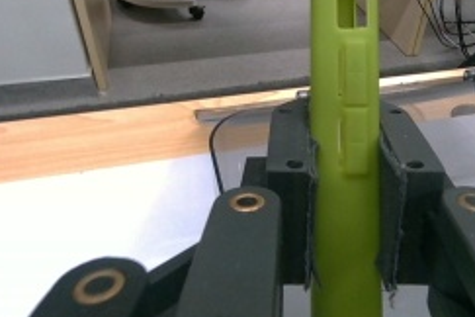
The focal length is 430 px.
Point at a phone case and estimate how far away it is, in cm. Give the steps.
Position in the image: (345, 120)
Edges: (309, 111), (378, 111)
Apparent size = 378 − 309 = 69 px
Physical size ≈ 1.5 cm
Depth = focal length × physical size ÷ apparent size = 430 × 1.5 ÷ 69 = 9.3 cm
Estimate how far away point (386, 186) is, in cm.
8.5
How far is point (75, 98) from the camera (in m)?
1.365
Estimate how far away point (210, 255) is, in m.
0.059
